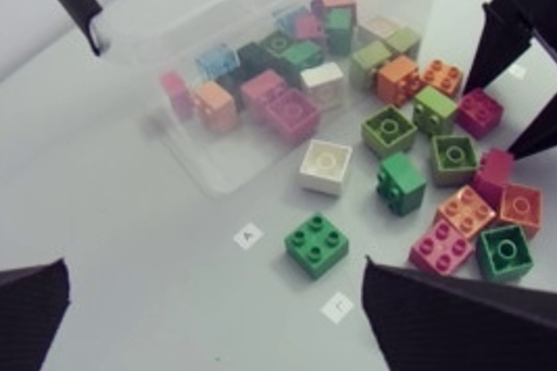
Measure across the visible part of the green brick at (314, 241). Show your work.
True size ≈ 3.5 cm
Edges: (299, 225), (334, 263)
Size in the image = √((334 − 299)² + (263 − 225)²) = 52 px
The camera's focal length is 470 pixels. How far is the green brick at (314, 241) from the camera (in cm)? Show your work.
Depth = focal length × true size ÷ size in the image = 470 × 3.5 ÷ 52 = 31.6 cm
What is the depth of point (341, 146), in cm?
34.1
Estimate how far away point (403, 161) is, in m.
0.312
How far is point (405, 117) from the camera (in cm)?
37.2
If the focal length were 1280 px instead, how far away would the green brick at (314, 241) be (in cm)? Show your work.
Depth = focal length × true size ÷ size in the image = 1280 × 3.5 ÷ 52 = 86.2 cm
